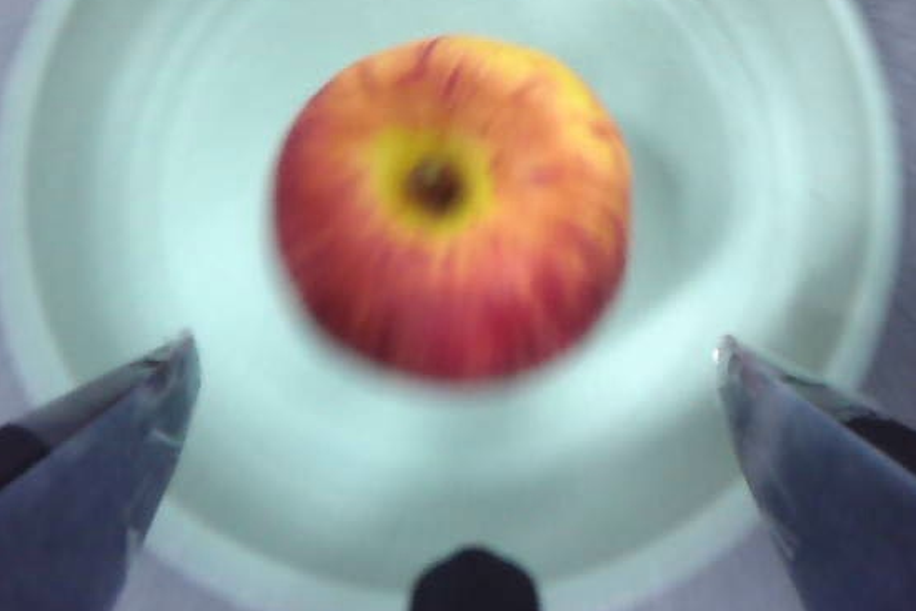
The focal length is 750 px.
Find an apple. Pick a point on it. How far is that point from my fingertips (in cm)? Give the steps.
Where the fingertips would meet: pixel (462, 357), depth ≈ 13.4 cm
Apple: pixel (452, 190), depth ≈ 12.2 cm
Forward = object depth − fingertip depth = 12.2 − 13.4 = -1.2 cm
Right of the fingertips ≈ -0.2 cm
Down from the fingertips ≈ -2.9 cm
Distance = √(forward² + right² + down²) = √((-1.2)² + (-0.2)² + (-2.9)²) = 3.1 cm
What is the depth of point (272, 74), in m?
0.20
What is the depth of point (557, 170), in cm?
11.8
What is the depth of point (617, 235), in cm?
12.3
